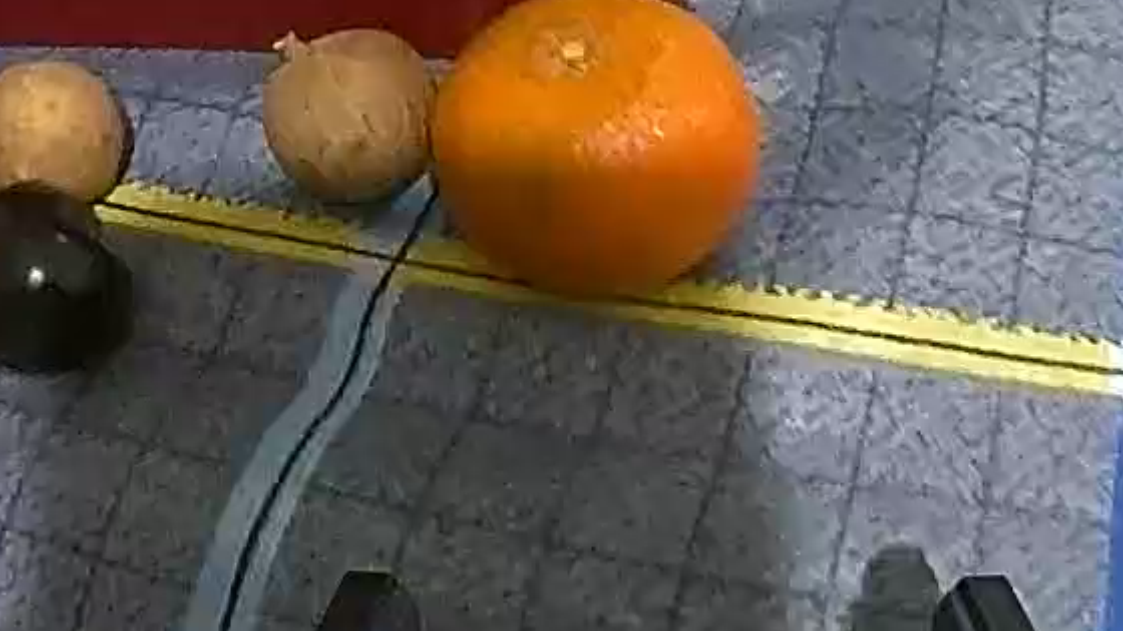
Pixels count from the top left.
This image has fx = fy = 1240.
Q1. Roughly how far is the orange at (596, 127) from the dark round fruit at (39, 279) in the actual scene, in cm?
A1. Around 7.7 centimetres.

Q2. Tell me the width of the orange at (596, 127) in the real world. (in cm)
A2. Probably around 4.0 centimetres.

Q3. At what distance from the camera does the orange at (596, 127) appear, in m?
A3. The camera is 0.144 metres from the orange at (596, 127).

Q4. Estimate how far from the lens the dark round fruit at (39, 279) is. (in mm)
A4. The camera is 148 millimetres from the dark round fruit at (39, 279).

